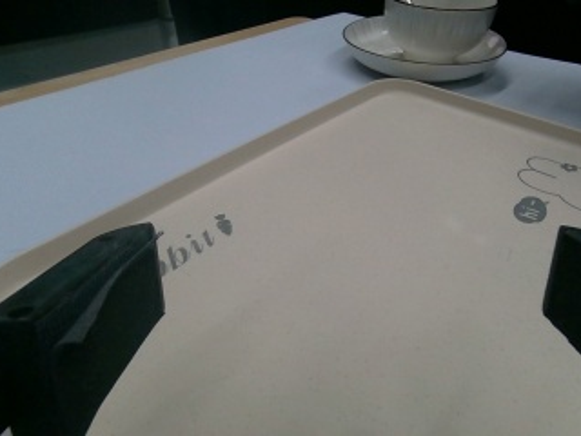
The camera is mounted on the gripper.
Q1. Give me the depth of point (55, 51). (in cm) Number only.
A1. 130.0

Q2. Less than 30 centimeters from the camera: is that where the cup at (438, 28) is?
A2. No

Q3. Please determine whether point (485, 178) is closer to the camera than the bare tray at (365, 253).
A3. No

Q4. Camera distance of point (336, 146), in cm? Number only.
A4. 32.0

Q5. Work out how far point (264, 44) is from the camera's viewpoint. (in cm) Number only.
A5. 54.2

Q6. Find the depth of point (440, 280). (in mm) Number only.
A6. 207

